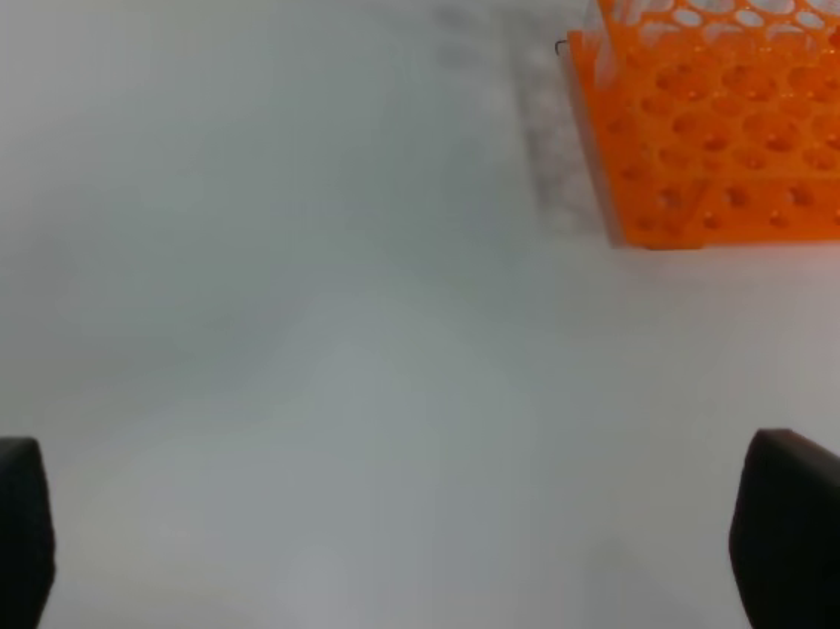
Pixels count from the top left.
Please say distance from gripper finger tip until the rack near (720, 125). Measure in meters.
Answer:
~0.406 m
